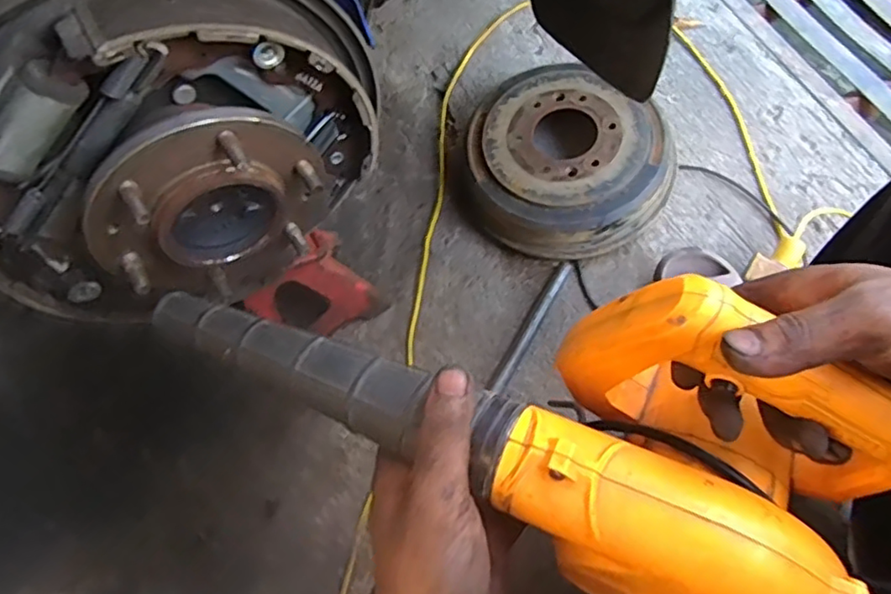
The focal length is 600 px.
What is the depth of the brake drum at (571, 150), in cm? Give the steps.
Edges: (465, 164), (678, 164)
Physical size ≈ 32.3 cm
Size in the image = 678 − 465 = 213 px
Depth = focal length × physical size ÷ size in the image = 600 × 32.3 ÷ 213 = 91.0 cm
